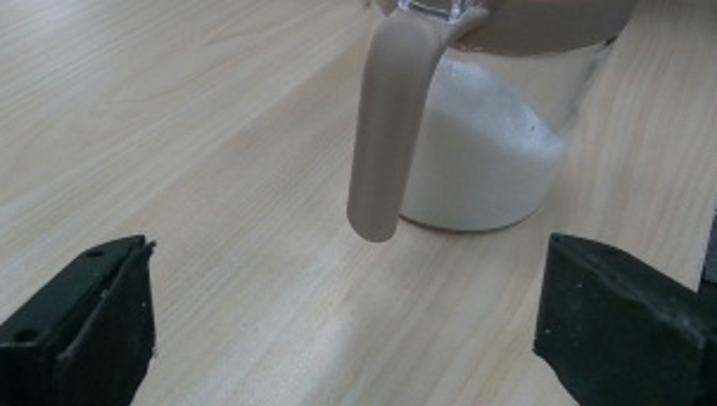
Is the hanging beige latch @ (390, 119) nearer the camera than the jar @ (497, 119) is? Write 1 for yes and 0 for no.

1

